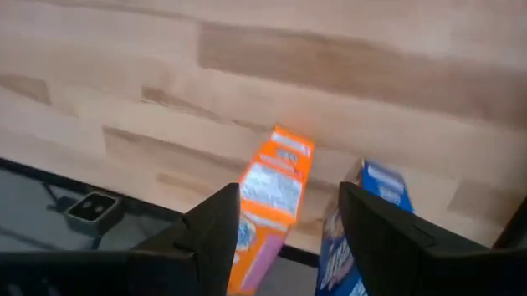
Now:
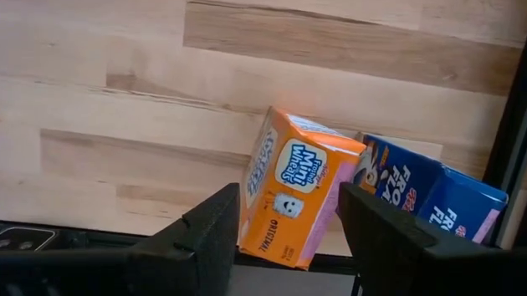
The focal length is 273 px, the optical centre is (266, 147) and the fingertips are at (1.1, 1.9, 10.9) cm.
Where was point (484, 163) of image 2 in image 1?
[511, 211]
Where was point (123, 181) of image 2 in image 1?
[160, 170]
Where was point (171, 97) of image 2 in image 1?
[190, 110]
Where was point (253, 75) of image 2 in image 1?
[260, 96]
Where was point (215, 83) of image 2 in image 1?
[226, 100]
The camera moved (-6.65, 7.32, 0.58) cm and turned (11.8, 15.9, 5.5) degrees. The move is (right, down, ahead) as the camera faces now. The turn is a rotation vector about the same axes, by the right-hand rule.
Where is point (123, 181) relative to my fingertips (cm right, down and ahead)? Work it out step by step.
Same point in image 1: (160, 170)
Lens distortion: small
Corrected for the turn = (160, 170) rotated by (-11.8, -15.9, -5.5) degrees = (57, 255)
Shift in y = 255 - 181 = 74 px
Pixels from centre = 255 - 147 = 108 px
Depth = (focal length · move down - pixels from centre · move ahead) / shift = (273 · 7.32 - 108 · 0.58) / 74 = (1998.36 - 62.64) / 74 = 1935.72 / 74 = 26.2 cm
Right of the camera ≈ -13.9 cm
Down from the camera ≈ 3.2 cm
Offset = (right, down, depth) - fingertips = (-13.9, 3.2, 26.2) - (1.1, 1.9, 10.9) = (-15.0, 1.3, 15.3) cm
Would closing now pinch that exact spot? no
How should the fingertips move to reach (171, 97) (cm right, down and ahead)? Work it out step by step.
Same point in image 1: (190, 110)
Lens distortion: small
Corrected for the turn = (190, 110) rotated by (-11.8, -15.9, -5.5) degrees = (99, 178)
Shift in y = 178 - 97 = 81 px
Pixels from centre = 178 - 147 = 31 px
Depth = (focal length · move down - pixels from centre · move ahead) / shift = (273 · 7.32 - 31 · 0.58) / 81 = (1998.36 - 17.98) / 81 = 1980.38 / 81 = 24.4 cm
Right of the camera = (x - centre x) · depth / focal length = (171 - 266) · 24.4 / 273 = -8.5 cm
Down from the camera = (y - centre y) · depth / focal length = (97 - 147) · 24.4 / 273 = -4.5 cm
Offset = (right, down, depth) - fingertips = (-8.5, -4.5, 24.4) - (1.1, 1.9, 10.9) = (-9.6, -6.4, 13.5) cm
Would closing now pinch that exact spot? no
